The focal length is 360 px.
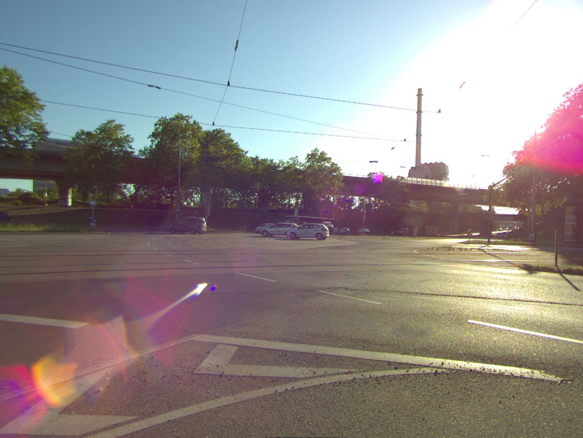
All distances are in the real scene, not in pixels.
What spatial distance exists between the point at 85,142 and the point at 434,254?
64.1 meters

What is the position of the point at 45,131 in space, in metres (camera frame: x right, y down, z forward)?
(-27.49, -9.33, 41.36)

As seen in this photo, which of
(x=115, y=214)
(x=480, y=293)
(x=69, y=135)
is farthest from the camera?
(x=115, y=214)

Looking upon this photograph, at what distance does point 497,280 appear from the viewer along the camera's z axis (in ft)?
28.5

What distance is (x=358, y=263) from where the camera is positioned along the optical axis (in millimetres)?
11807

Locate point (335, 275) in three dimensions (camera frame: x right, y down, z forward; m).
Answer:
(1.15, 1.42, 9.29)

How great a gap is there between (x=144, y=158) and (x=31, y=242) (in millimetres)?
50582

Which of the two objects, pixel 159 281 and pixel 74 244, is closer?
pixel 159 281

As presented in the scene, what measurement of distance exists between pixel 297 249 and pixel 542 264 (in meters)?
9.55

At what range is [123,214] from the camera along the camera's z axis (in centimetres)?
7187

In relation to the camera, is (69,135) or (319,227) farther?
(69,135)

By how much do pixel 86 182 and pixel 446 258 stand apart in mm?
63029

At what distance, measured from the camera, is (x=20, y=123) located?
134ft

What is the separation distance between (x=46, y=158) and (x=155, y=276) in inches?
3183

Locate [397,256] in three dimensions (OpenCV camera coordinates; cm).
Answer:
(425, 144, 1421)

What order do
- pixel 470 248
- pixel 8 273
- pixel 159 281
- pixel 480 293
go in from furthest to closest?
pixel 470 248, pixel 8 273, pixel 159 281, pixel 480 293

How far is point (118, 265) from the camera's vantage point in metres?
10.2

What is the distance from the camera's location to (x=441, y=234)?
225 ft

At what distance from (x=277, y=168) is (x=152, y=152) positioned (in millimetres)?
22695

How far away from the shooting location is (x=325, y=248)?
17.7 meters

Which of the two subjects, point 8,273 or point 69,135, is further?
point 69,135

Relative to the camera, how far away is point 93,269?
9.43m

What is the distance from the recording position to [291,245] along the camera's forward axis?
19432mm
